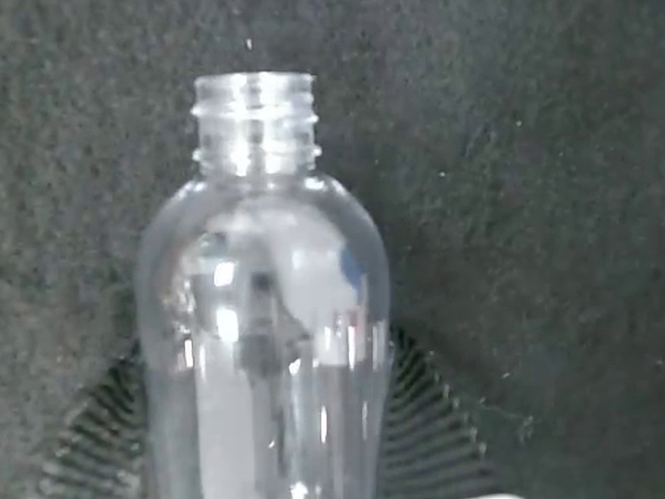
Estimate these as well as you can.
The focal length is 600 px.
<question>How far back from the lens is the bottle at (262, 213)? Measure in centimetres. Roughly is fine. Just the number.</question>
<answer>13</answer>
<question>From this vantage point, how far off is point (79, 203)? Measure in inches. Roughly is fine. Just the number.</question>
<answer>5</answer>
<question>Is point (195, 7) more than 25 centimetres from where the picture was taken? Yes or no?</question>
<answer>no</answer>
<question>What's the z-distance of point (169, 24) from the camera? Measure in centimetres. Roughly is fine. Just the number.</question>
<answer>11</answer>
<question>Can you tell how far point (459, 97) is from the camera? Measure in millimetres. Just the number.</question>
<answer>121</answer>
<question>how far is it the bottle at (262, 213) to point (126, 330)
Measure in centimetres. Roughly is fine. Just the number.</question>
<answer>4</answer>
